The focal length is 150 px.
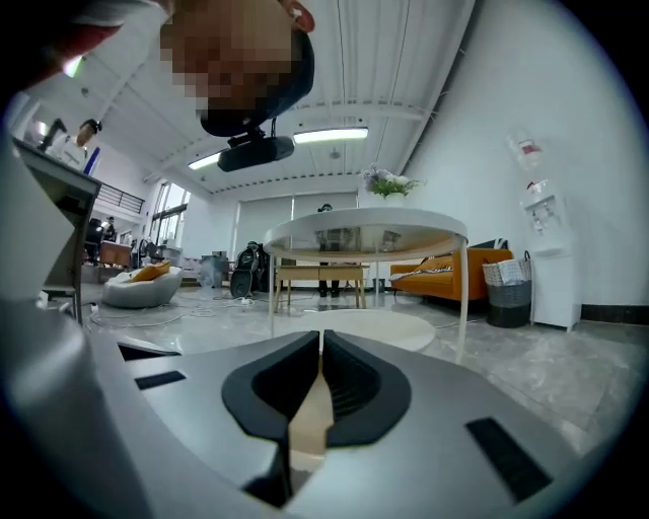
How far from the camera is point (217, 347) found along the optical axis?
0.587 m

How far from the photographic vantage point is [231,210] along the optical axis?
391.6 centimetres

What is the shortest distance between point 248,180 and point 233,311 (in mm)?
3663

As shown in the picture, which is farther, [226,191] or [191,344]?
[226,191]

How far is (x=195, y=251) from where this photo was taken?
3.875m

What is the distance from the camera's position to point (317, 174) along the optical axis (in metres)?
3.633

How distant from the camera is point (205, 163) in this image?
7.655 feet

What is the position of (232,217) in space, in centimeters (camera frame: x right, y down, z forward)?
(-256.9, -106.3, 389.5)

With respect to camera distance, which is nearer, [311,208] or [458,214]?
[458,214]

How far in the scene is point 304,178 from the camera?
3775mm

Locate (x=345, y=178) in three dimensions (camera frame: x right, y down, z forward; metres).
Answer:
(0.521, -1.946, 3.682)

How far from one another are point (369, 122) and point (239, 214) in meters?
3.871

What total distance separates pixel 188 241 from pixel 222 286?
218.5 cm

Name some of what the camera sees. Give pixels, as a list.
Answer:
- waste bin (507, 294)
- taller round glass-topped table (365, 229)

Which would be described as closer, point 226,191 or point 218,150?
point 218,150

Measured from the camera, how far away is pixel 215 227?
3903mm

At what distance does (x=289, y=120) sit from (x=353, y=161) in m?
1.720

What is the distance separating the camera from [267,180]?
12.323ft
